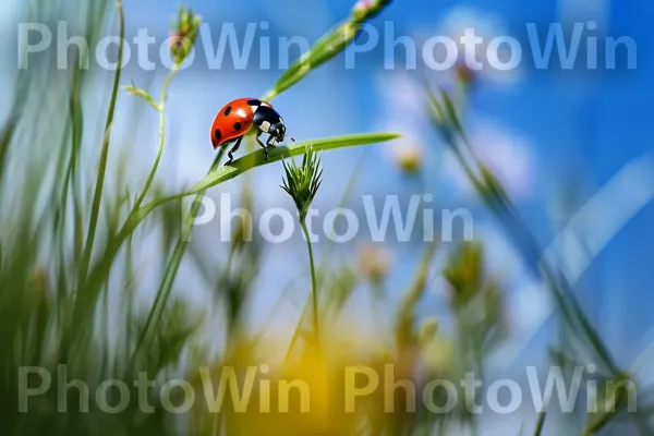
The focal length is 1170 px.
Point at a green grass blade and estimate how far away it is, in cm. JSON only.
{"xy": [273, 157], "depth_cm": 9.8}
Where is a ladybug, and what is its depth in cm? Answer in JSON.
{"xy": [244, 122], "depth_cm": 12.2}
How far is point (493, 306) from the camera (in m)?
0.100
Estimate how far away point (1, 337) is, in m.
0.075
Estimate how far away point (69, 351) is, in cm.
7.7
